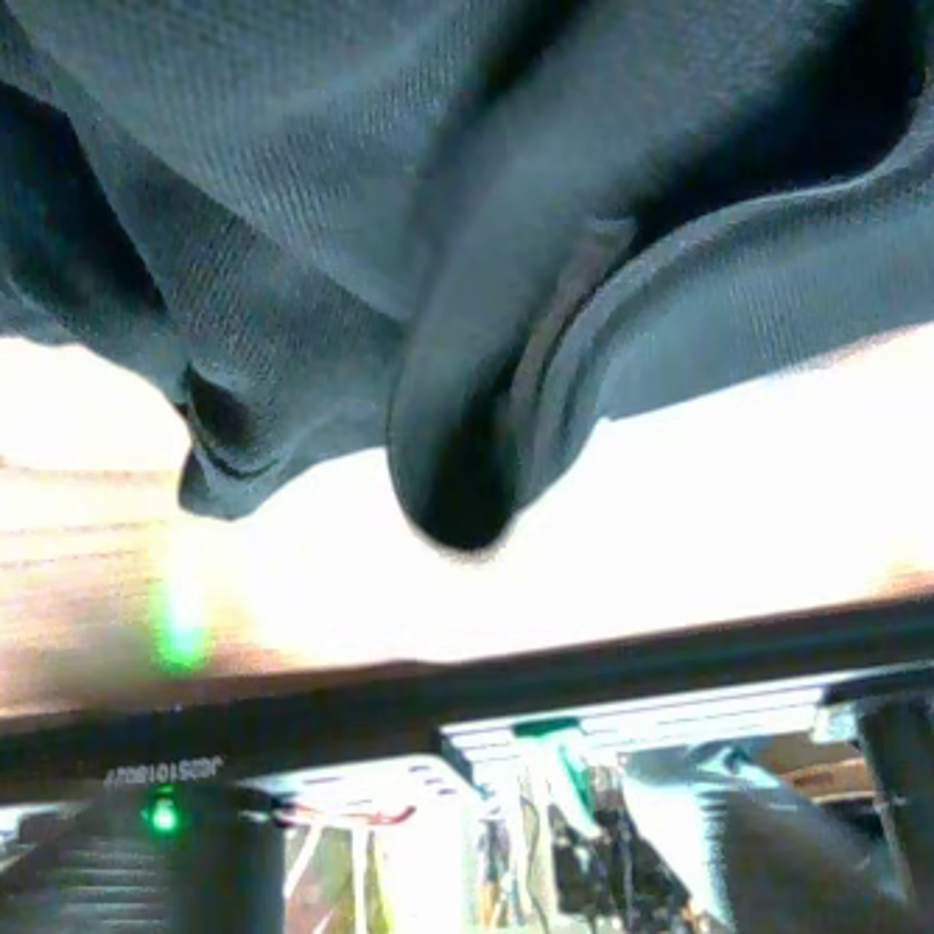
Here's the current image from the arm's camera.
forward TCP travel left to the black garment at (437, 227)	3.8cm
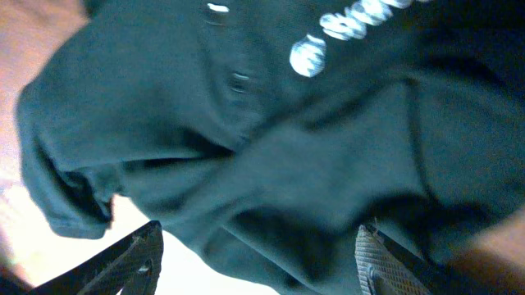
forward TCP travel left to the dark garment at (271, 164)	9.7cm
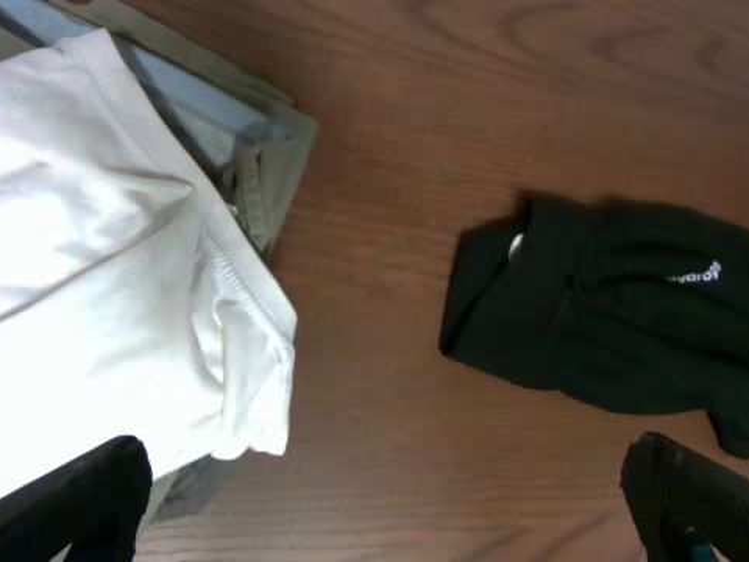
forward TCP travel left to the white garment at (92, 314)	12.4cm
